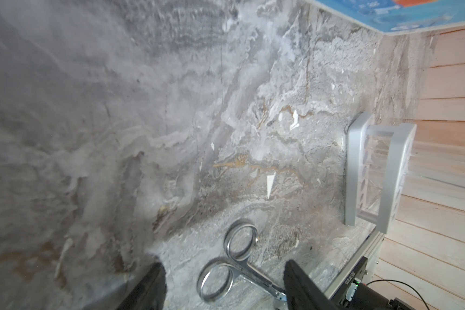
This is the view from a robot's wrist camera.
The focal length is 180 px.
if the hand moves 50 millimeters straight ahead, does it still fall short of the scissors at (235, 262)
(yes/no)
No
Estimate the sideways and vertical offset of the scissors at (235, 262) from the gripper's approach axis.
10 millimeters right, then 32 millimeters down
